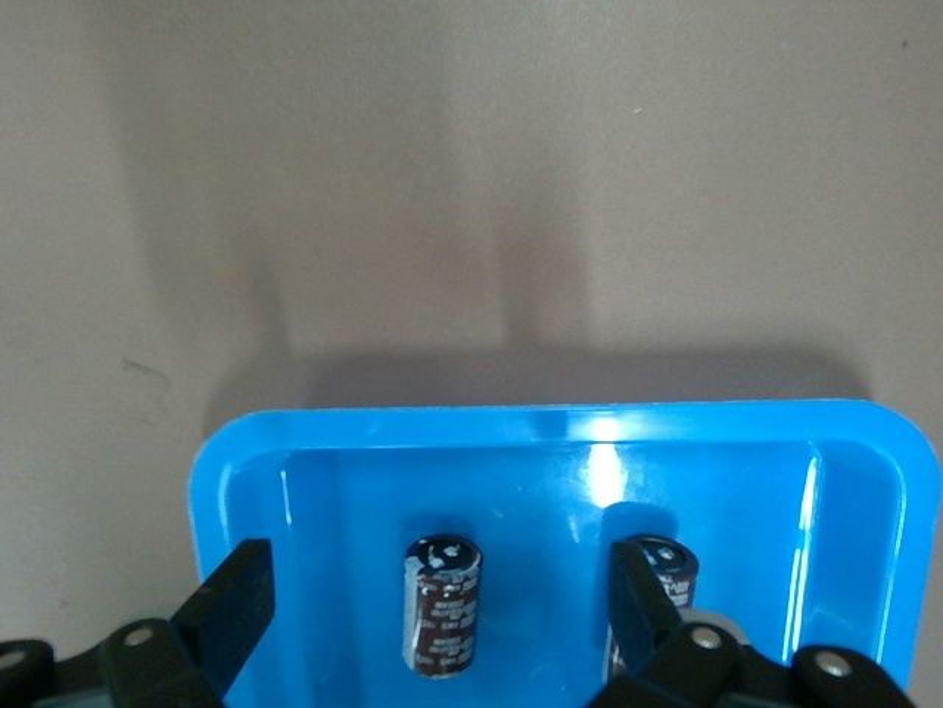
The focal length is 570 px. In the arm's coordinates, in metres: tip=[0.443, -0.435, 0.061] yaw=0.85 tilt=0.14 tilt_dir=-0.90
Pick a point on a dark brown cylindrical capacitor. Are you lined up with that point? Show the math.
Dark brown cylindrical capacitor: at (444, 564)
Spot straight below the gripper: (454, 478)
Offset right in the picture ≈ -0.003 m
Offset up in the picture ≈ -0.025 m
Picture right, in the arm's axes = (cos(yaw), sin(yaw)) = (cos(0.85), sin(0.85)) = (0.660, 0.751)
Picture up, in the arm's axes = (-sin(yaw), cos(yaw)) = (-0.751, 0.660)
Move = offset right · picture right + offset up · picture up = -0.003 · (0.660, 0.751) + (-0.025) · (-0.751, 0.660) = (0.017, -0.019) m
New position = tip + move = (0.443, -0.435) + (0.017, -0.019) = (0.460, -0.454) m
Length of the move = √(0.017² + (-0.019)²) = 0.025 m
Lined up (within 0.02 m)? 0.025 ≥ 0.02, so no
